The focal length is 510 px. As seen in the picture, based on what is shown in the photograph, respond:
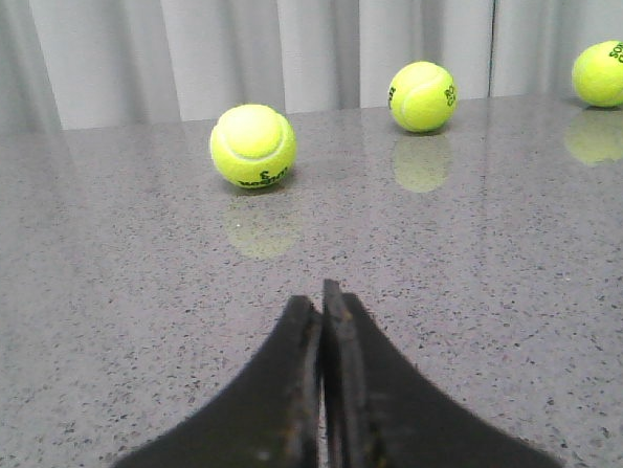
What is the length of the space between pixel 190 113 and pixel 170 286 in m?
0.405

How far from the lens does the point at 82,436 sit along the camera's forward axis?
0.204m

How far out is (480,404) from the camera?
19.8 centimetres

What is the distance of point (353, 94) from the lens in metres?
0.636

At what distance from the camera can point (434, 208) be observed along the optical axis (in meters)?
0.356

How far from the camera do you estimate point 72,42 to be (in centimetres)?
62.0

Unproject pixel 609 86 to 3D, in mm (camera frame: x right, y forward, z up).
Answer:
(296, 503, 147)

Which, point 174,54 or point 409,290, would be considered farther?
point 174,54

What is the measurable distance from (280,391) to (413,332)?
17.1 cm

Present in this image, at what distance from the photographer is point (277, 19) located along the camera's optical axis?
597 mm

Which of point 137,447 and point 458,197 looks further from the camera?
point 458,197

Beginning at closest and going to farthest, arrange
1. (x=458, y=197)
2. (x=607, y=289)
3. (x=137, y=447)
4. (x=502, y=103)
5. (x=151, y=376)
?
(x=137, y=447), (x=151, y=376), (x=607, y=289), (x=458, y=197), (x=502, y=103)

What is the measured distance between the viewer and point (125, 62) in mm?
640

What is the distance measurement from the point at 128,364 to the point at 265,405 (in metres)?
0.186

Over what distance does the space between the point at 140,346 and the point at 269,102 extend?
458mm

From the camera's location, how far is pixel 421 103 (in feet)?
1.583

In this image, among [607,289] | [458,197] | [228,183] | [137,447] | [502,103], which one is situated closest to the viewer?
[137,447]

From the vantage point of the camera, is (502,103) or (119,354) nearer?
(119,354)

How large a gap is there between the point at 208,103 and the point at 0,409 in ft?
1.596

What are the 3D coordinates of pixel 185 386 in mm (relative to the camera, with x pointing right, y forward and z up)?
(-53, 223, -65)

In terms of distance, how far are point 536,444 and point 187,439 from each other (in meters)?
0.154

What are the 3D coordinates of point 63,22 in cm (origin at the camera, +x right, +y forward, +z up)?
(-29.4, 60.8, 25.1)

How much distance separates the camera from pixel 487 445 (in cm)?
6.4
